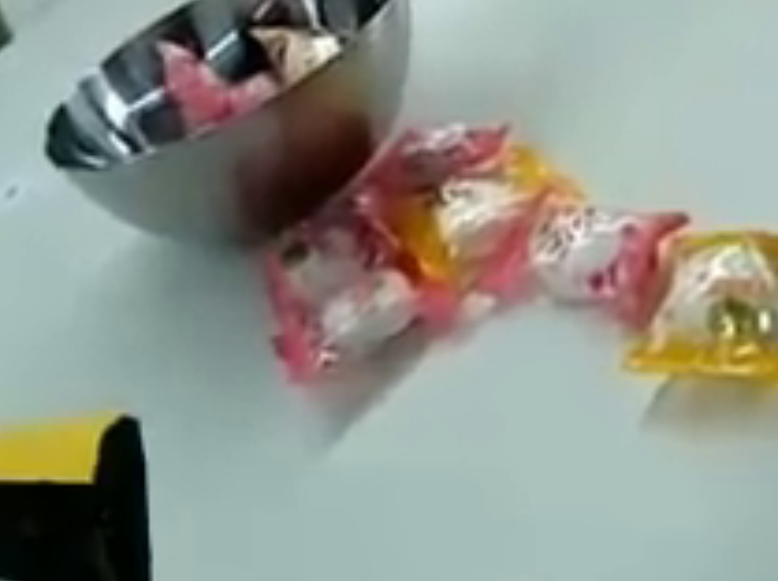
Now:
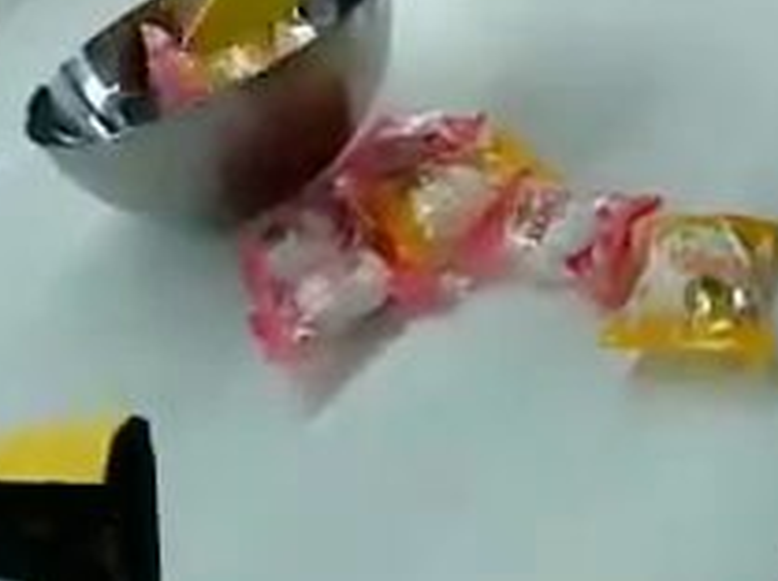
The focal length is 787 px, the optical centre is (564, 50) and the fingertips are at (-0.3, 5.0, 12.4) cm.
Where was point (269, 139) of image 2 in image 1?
[290, 155]
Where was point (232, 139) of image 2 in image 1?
[253, 156]
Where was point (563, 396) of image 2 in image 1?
[587, 423]
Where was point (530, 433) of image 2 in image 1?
[553, 460]
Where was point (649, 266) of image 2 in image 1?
[674, 286]
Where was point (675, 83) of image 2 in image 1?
[704, 93]
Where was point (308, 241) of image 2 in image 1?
[331, 260]
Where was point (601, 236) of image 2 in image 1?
[626, 254]
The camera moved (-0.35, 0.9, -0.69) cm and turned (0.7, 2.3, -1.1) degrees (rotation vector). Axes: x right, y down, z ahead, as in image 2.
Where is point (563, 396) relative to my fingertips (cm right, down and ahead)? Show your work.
Same point in image 1: (587, 423)
Lens distortion: too large to triangulate
Estimated depth ≈ 22.8 cm
Right of the camera ≈ 0.0 cm
Down from the camera ≈ 10.8 cm
Offset = (right, down, depth) − fingertips = (0.0, 10.8, 22.8) − (-0.3, 5.0, 12.4) = (0.3, 5.8, 10.4) cm
Between the fingers? no
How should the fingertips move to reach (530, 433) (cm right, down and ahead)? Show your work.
Same point in image 1: (553, 460)
Lens distortion: too large to triangulate
Estimated depth ≈ 21.7 cm
Right of the camera ≈ -1.0 cm
Down from the camera ≈ 11.6 cm
Offset = (right, down, depth) − fingertips = (-1.0, 11.6, 21.7) − (-0.3, 5.0, 12.4) = (-0.7, 6.6, 9.3) cm
Between the fingers? no
